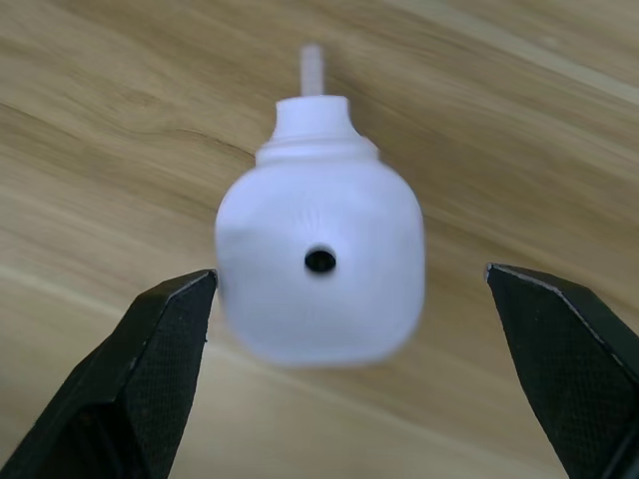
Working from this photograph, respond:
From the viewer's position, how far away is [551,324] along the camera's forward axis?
0.245 ft

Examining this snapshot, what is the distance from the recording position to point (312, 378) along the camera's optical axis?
145 mm

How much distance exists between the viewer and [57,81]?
0.13m

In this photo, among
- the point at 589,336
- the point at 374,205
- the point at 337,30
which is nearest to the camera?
the point at 589,336

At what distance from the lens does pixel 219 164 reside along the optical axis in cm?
13.2

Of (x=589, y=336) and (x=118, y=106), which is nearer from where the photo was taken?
(x=589, y=336)

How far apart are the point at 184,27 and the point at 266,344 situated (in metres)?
0.10

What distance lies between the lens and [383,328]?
9.7cm

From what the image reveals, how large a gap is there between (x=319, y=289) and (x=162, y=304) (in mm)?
35

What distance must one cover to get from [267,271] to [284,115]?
0.136 ft

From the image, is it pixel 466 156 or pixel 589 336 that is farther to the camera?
pixel 466 156

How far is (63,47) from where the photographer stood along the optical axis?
0.412 feet

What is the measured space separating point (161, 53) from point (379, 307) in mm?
106

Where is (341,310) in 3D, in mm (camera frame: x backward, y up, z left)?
(-96, -18, -5)

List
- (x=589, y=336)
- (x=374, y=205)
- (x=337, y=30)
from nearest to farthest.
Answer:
(x=589, y=336) < (x=374, y=205) < (x=337, y=30)

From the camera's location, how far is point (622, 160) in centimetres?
13.1

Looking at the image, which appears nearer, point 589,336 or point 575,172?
point 589,336

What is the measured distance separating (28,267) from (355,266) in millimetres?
124

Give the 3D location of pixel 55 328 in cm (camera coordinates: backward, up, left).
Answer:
(-14.4, -3.3, 9.8)

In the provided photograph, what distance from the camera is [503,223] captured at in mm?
133

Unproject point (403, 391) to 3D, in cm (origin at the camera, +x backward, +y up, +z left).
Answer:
(-14.3, -5.6, -3.1)

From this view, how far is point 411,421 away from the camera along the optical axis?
0.478ft
